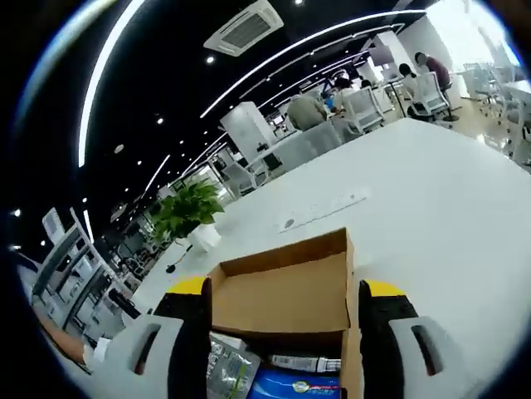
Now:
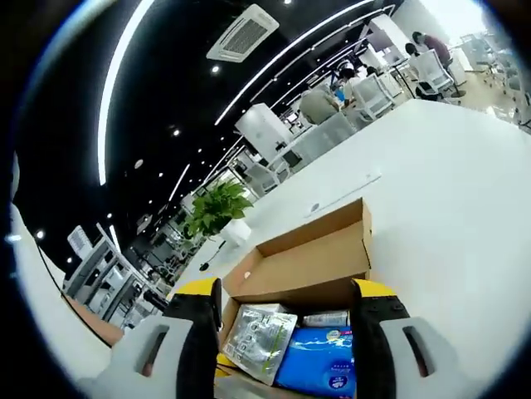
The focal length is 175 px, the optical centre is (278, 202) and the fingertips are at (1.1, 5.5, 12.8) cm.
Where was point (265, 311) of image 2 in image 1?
[226, 344]
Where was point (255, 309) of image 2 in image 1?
[215, 338]
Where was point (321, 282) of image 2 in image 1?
[290, 331]
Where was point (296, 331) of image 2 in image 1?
[260, 373]
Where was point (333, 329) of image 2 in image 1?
[300, 379]
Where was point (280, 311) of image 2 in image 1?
[242, 348]
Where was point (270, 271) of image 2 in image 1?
[235, 296]
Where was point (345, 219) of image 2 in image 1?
[325, 248]
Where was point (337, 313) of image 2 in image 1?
[305, 357]
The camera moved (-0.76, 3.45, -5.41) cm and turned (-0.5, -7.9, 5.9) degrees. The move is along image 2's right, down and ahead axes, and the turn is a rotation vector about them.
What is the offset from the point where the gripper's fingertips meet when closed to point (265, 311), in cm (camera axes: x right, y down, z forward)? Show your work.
Match in image 1: (226, 344)
Lens distortion: too large to triangulate
Depth: about 25.8 cm
Right of the camera: about -2.2 cm
Down from the camera: about 18.5 cm
Offset = (right, down, depth) - fingertips = (-2.2, 18.5, 25.8) - (1.1, 5.5, 12.8) = (-3.3, 13.0, 13.0) cm
Between the fingers? no
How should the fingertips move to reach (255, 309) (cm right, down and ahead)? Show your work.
Match in image 1: (215, 338)
Lens distortion: too large to triangulate
Depth: about 27.8 cm
Right of the camera: about -4.4 cm
Down from the camera: about 19.7 cm
Offset = (right, down, depth) - fingertips = (-4.4, 19.7, 27.8) - (1.1, 5.5, 12.8) = (-5.5, 14.2, 15.0) cm
Between the fingers? no
